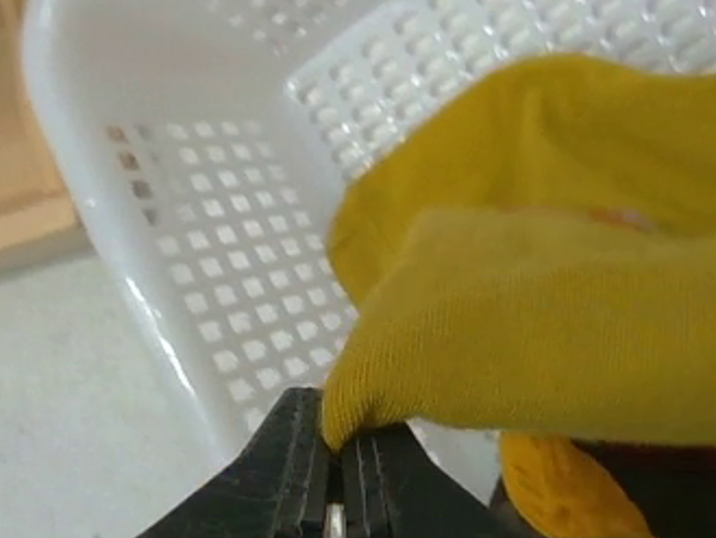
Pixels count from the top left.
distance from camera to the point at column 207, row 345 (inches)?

10.2 inches

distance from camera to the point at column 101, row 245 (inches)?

10.1 inches

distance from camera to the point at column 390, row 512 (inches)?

3.4 inches

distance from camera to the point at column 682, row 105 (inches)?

10.2 inches

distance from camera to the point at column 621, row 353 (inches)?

5.5 inches

